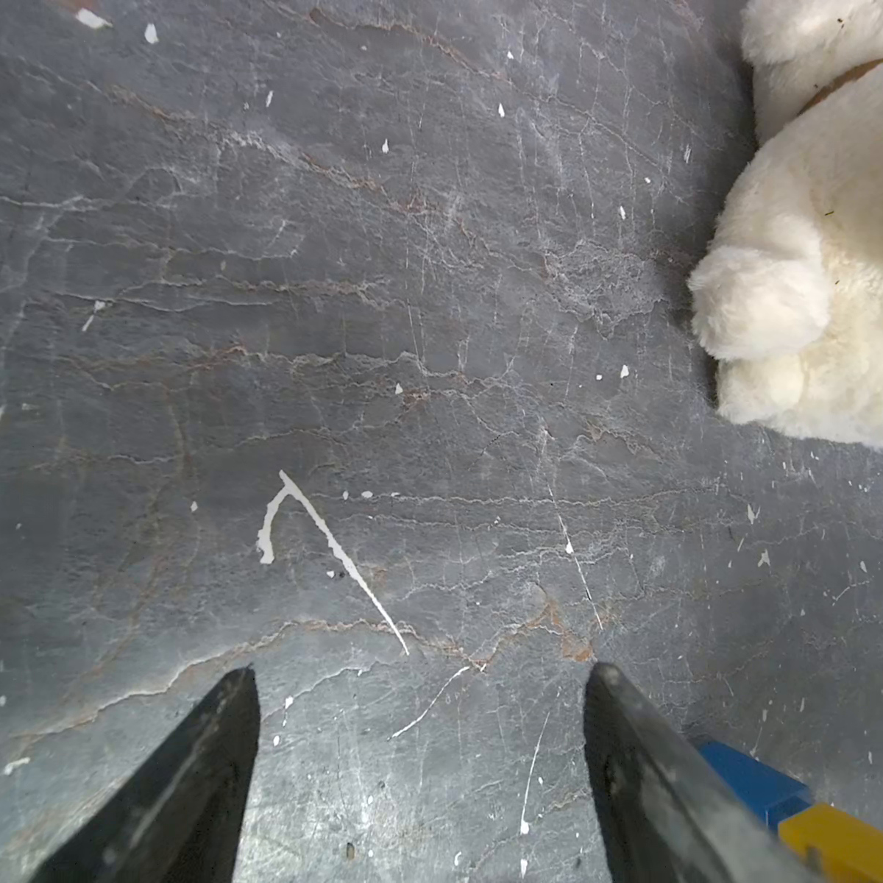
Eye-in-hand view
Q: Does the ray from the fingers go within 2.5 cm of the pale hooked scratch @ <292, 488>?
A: nope
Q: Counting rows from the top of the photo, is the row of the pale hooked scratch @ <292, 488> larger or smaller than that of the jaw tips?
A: smaller
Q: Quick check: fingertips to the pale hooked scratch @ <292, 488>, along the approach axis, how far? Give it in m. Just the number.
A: 0.064
